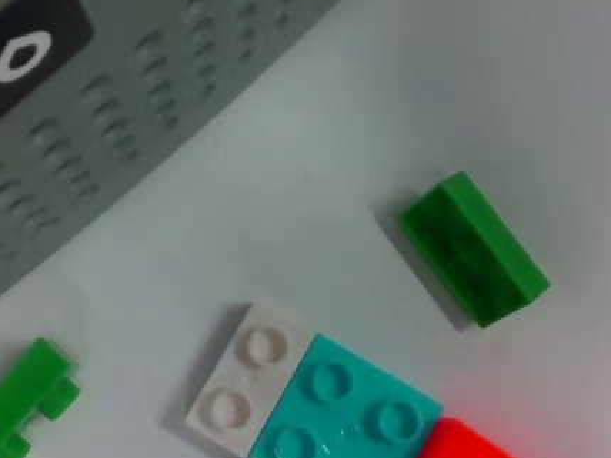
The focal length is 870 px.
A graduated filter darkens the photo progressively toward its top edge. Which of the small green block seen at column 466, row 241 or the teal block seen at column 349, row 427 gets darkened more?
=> the small green block
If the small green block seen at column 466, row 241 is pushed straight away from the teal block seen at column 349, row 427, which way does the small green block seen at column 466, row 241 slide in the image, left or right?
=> right
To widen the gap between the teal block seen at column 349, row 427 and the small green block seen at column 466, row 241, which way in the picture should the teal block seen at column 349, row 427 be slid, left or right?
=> left
